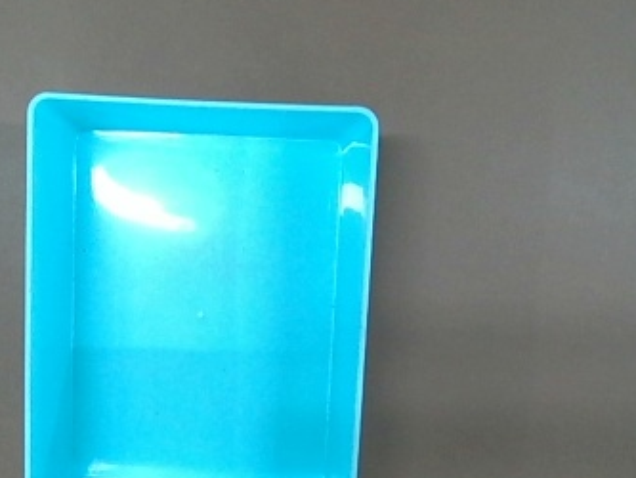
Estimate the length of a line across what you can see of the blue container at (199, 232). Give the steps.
Real span ≈ 24.7 cm
Opposite edges: (26, 317), (366, 328)
Span in pixels = √((366 − 26)² + (328 − 317)²) = 340 px
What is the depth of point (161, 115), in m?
0.544
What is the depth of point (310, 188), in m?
0.616
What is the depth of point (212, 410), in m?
0.637
